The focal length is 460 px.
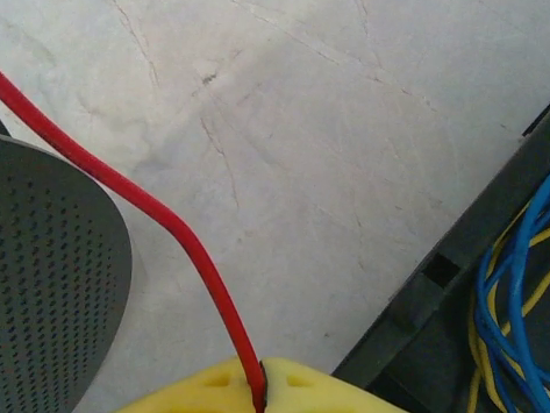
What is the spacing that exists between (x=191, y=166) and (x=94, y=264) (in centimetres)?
8.3

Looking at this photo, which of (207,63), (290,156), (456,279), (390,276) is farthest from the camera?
(207,63)

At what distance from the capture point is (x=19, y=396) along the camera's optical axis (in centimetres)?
14.8

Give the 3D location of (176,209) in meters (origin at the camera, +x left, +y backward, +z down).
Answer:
(0.048, -0.217, 0.002)

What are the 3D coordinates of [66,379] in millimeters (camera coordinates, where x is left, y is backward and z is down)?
(81, -173, 68)

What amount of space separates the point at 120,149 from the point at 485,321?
181mm

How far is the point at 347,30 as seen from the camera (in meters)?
0.228

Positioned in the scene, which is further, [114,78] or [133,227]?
[114,78]

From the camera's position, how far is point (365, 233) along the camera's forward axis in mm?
201

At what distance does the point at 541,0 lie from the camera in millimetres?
216

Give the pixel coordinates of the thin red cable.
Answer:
(149, 206)

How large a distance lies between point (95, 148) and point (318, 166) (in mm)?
116

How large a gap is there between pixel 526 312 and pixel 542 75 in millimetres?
107

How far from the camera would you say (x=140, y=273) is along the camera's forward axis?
21.2 centimetres

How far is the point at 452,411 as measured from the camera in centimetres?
17.2

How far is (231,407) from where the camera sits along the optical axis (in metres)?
0.070

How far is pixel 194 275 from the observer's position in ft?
0.681

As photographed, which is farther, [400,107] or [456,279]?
[400,107]
